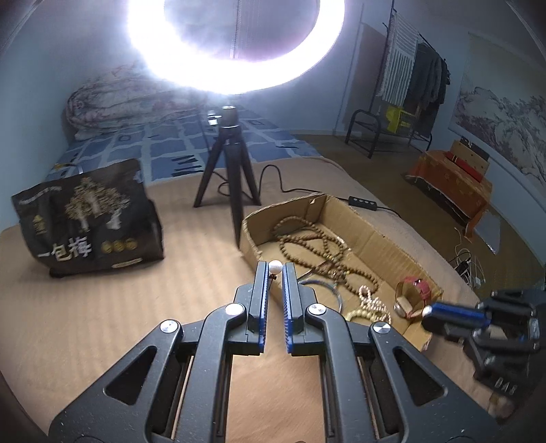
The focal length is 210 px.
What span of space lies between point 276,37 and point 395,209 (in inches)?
46.10

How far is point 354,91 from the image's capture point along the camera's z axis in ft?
5.764

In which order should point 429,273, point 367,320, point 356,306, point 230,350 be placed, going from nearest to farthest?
point 230,350 < point 367,320 < point 356,306 < point 429,273

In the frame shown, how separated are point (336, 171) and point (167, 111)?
0.792 meters

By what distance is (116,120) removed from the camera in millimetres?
666

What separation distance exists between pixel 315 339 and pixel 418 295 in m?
0.235

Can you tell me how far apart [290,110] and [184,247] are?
1691 millimetres

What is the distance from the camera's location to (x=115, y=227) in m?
0.208

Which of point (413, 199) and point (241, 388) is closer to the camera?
point (241, 388)

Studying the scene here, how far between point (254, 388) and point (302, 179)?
43.7 centimetres

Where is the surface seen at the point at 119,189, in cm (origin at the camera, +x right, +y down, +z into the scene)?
(-17.9, -3.0, 19.5)

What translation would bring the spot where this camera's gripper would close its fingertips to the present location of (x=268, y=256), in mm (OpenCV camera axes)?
(-7, 23, 163)

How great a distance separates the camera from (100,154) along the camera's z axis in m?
0.510

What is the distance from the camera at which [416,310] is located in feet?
0.721

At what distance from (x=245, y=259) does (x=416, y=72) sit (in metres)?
2.355

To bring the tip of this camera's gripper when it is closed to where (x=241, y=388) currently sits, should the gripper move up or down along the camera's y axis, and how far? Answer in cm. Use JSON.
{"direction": "down", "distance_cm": 14.1}

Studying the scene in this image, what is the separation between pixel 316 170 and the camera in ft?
1.781

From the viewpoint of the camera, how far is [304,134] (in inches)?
73.99

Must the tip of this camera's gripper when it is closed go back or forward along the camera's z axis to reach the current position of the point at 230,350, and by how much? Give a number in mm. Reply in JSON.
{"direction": "back", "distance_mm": 64}

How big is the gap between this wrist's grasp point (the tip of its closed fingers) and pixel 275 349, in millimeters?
132

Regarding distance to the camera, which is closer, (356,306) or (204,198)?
(356,306)

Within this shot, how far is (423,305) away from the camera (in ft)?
0.659

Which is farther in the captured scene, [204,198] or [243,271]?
[204,198]

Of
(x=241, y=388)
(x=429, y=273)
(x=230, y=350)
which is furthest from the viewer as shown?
(x=429, y=273)

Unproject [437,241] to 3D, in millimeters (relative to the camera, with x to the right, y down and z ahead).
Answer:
(925, 144, 919)

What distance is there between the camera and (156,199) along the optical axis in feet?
1.195

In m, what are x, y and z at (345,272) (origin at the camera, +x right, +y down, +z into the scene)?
(0.106, 0.084, 0.289)
